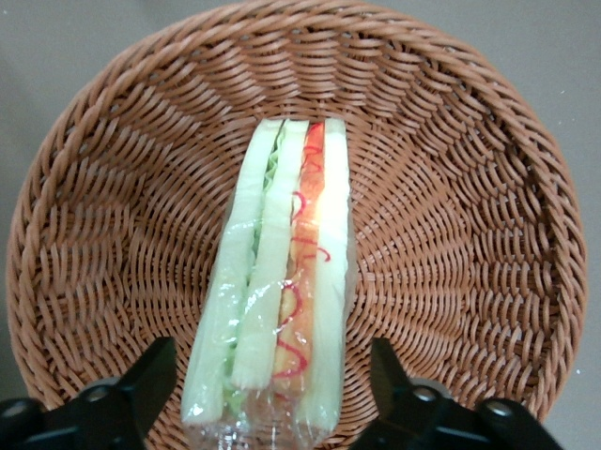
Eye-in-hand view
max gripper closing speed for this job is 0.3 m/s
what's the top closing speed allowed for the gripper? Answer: 0.3 m/s
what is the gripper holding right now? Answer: it isn't holding anything, its jaws are open.
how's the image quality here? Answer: a bit soft and grainy, but clear enough
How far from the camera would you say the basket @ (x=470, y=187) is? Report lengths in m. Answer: 0.214 m
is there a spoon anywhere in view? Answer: no, there's no spoon in view.
